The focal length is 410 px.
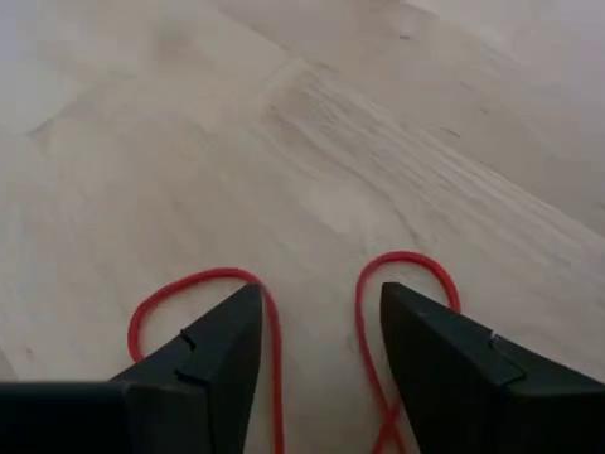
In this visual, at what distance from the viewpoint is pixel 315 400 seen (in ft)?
0.25

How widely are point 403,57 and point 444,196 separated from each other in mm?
38

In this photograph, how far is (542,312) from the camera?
7.9 centimetres

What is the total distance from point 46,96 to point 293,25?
0.07m

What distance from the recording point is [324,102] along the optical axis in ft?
0.33

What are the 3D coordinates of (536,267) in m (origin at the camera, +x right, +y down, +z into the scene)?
(0.046, 0.008, 0.082)

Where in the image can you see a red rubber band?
(276, 331)

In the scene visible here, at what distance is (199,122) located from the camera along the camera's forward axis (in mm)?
100

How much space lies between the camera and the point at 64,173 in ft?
0.32

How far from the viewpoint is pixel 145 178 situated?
0.10m

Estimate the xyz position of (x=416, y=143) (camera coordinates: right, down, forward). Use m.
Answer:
(0.025, -0.019, 0.093)

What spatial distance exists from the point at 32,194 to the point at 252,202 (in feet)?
0.18

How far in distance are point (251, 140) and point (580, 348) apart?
3.10 inches

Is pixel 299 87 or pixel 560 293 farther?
pixel 299 87

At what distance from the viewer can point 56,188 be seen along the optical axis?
9.6cm

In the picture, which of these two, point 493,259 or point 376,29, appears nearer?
point 493,259

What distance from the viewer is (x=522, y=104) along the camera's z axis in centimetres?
9.5
